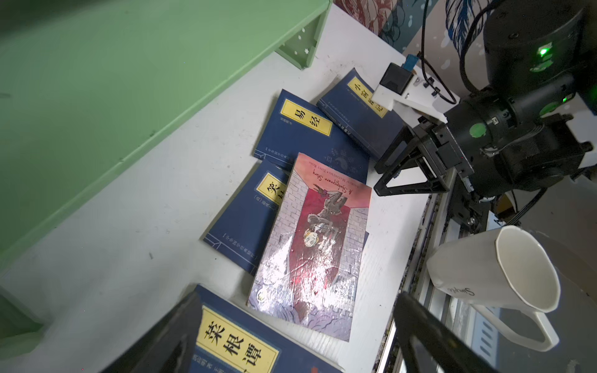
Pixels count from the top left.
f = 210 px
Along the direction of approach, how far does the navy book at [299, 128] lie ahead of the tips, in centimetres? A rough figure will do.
about 29 cm
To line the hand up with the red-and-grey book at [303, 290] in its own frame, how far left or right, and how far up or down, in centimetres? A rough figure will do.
right by 1 cm, down by 13 cm
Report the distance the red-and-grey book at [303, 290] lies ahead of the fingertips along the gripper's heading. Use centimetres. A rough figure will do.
about 11 cm
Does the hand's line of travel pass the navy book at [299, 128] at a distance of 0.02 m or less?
yes
